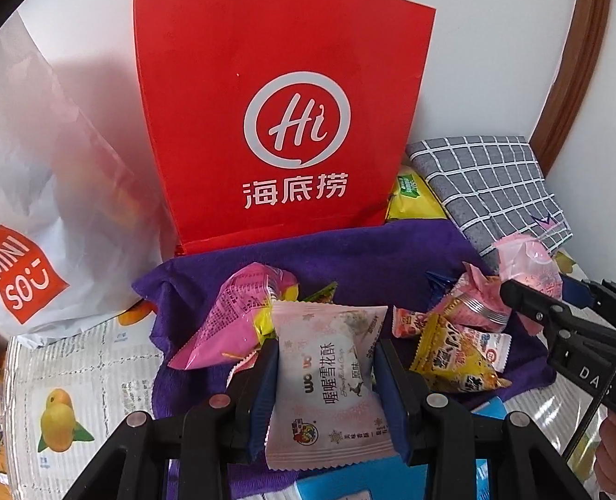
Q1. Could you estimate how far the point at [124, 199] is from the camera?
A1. It's about 0.211 m away.

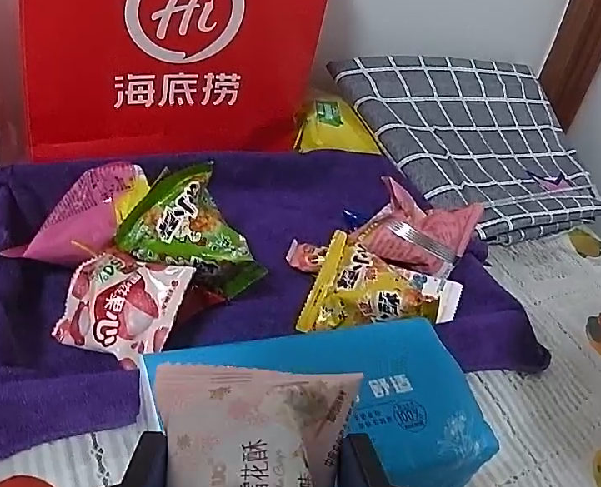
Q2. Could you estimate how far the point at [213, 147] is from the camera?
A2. It's about 0.411 m away.

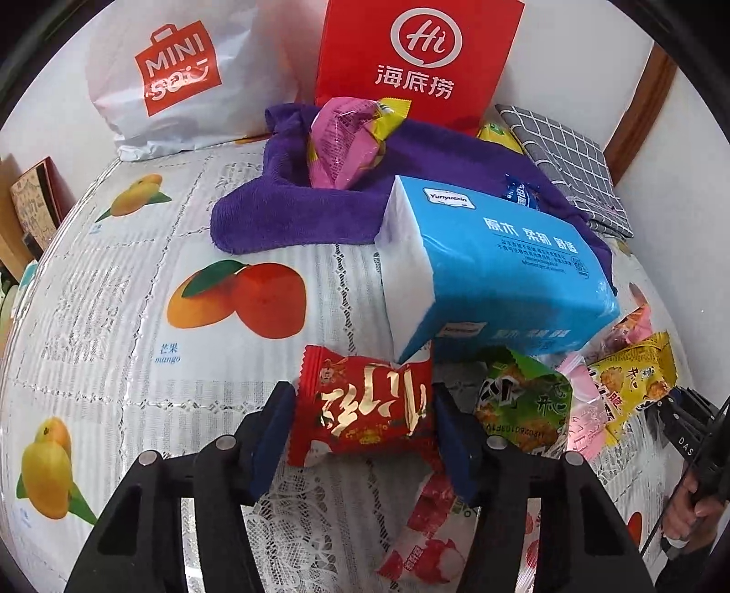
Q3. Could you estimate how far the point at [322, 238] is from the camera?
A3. It's about 0.176 m away.

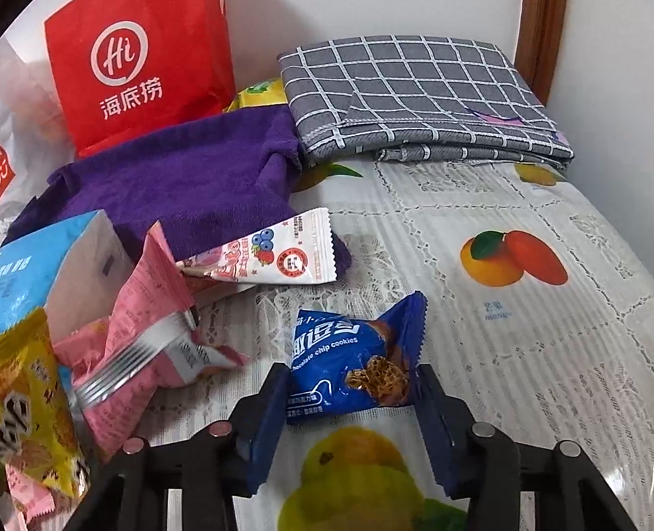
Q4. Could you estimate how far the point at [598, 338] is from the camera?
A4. It's about 0.119 m away.

